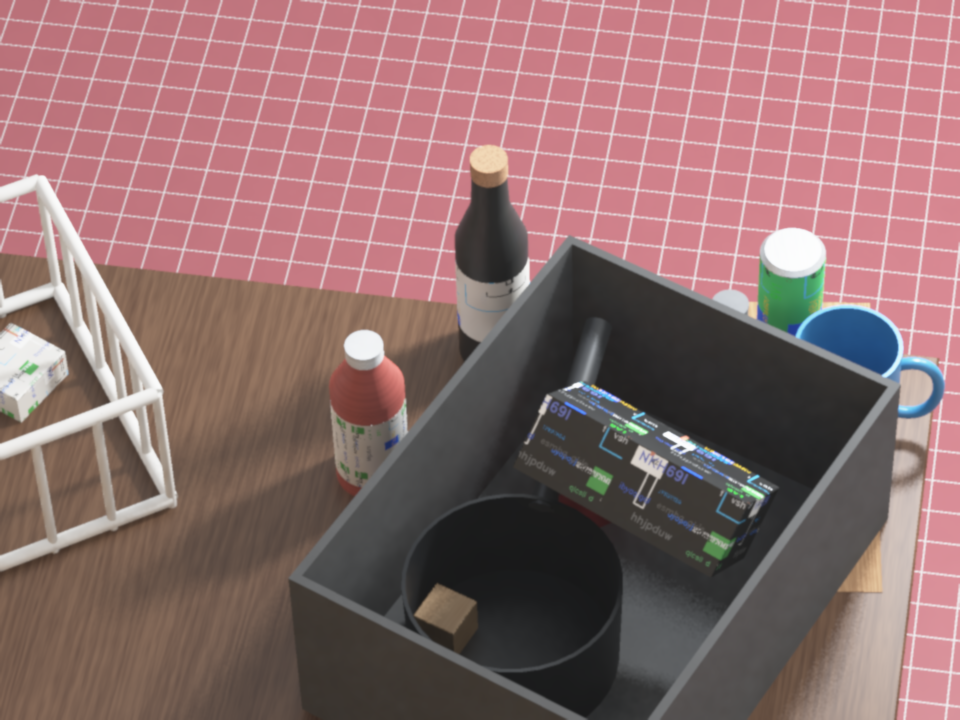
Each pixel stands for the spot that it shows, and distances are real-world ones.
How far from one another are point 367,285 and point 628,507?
4.080 feet

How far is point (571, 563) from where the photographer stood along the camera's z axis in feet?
9.786

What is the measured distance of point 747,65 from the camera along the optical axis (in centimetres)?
425.3

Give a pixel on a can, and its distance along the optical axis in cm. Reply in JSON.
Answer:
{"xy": [790, 279], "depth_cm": 304.2}

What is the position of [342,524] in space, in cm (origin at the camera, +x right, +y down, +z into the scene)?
(-10.3, 12.4, 284.0)

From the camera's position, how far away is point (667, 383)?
10.084ft

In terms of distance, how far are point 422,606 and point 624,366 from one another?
0.942 ft

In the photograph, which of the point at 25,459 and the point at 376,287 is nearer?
the point at 25,459

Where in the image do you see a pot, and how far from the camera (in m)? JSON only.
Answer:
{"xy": [531, 579], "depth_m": 3.005}

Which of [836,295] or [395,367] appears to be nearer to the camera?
[395,367]

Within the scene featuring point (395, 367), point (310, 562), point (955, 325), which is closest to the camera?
point (310, 562)

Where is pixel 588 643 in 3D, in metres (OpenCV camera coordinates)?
(0.082, 0.214, 2.852)

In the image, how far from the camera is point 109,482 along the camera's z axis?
301.0cm

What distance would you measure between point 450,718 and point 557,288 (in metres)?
0.396

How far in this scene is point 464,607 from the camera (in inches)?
115.92

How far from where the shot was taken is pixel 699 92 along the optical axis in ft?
13.870

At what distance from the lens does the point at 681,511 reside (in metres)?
2.836

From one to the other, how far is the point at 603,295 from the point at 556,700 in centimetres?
35.3

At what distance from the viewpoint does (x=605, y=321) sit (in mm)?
3019
